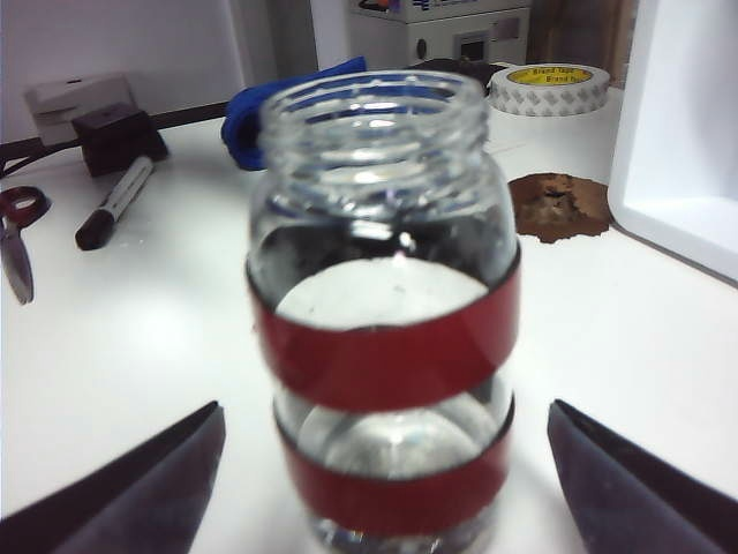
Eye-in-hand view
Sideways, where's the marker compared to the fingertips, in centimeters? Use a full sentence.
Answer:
The sideways correction needed to align the end effector with the marker is 17.5 centimetres to the left.
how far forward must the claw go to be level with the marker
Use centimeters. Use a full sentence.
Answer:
The approach-axis offset between the TCP and the marker is 23.4 centimetres.
